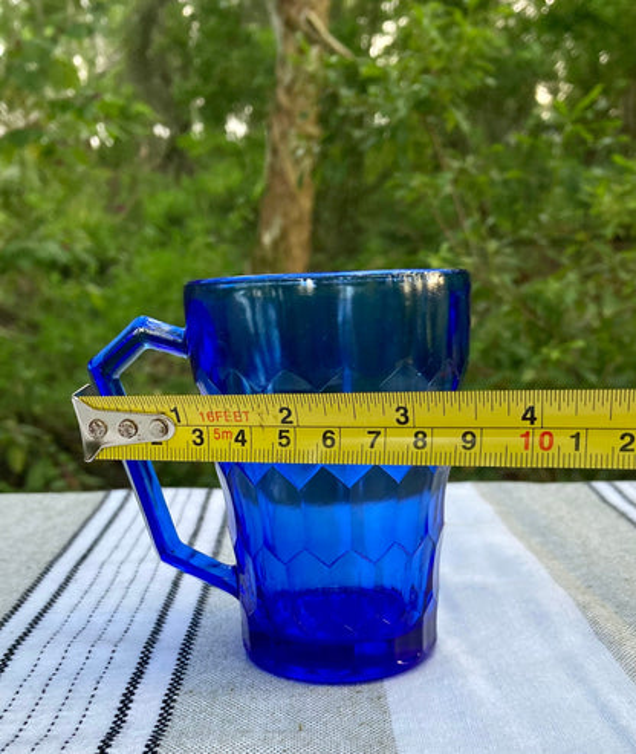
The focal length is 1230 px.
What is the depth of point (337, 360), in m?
0.275
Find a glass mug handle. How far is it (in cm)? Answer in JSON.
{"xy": [144, 470], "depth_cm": 30.5}
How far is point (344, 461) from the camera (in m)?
0.274
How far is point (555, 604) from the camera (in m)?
0.324
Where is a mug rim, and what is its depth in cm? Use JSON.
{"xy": [329, 277], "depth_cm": 27.1}
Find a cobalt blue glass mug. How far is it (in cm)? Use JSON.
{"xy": [315, 517], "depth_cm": 28.5}
